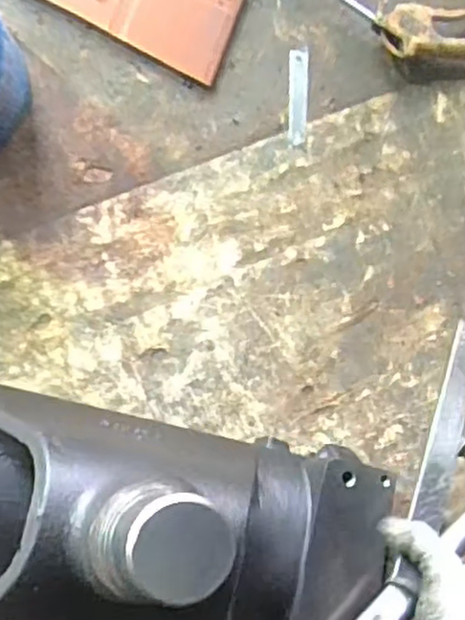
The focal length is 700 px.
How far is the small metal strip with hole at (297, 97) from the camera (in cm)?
73.9
